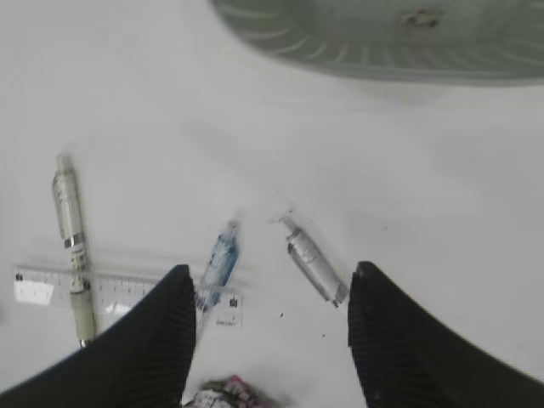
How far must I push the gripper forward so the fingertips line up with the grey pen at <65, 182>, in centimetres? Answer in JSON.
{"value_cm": 14.7}

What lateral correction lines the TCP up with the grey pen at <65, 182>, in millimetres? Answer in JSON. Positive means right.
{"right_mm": -127}

